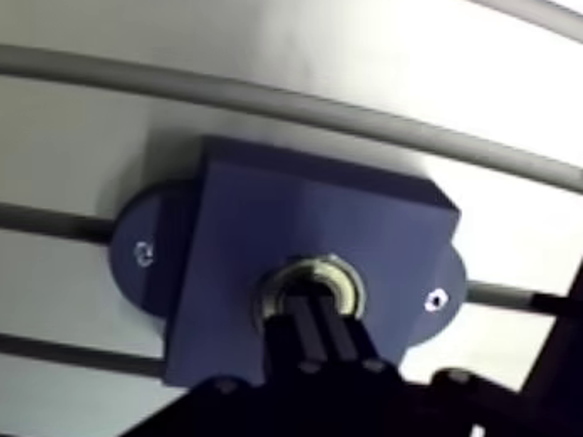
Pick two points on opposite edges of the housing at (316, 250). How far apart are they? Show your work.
Physical size ≈ 10.3 cm
Opposite edges: (111, 271), (452, 237)
Size in the image = √((452 − 111)² + (271 − 237)²) = 343 px
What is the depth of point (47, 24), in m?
0.171
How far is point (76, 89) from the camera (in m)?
0.180
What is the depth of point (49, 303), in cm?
21.5
